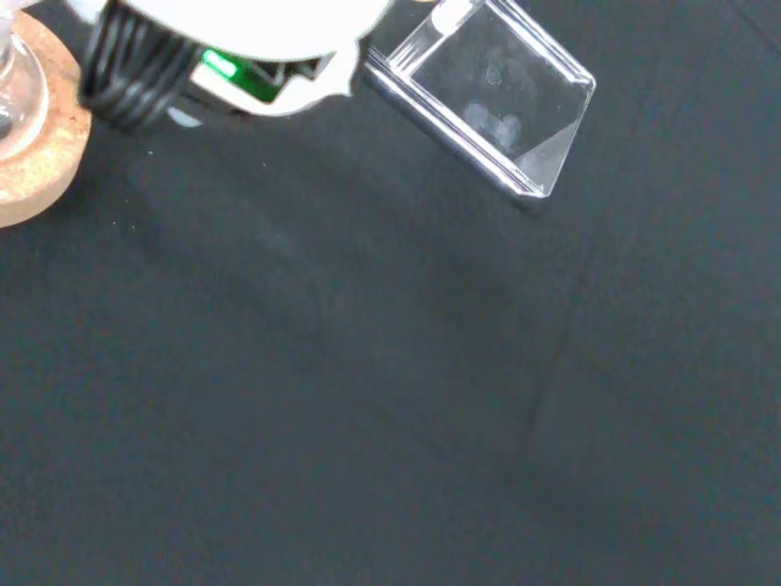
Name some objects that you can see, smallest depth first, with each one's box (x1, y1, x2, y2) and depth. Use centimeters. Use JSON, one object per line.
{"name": "clear glass flask", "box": [0, 0, 49, 161], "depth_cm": 25.2}
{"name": "round cork stand", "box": [0, 13, 92, 228], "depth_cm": 25.3}
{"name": "clear plastic box", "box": [366, 0, 596, 199], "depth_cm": 40.4}

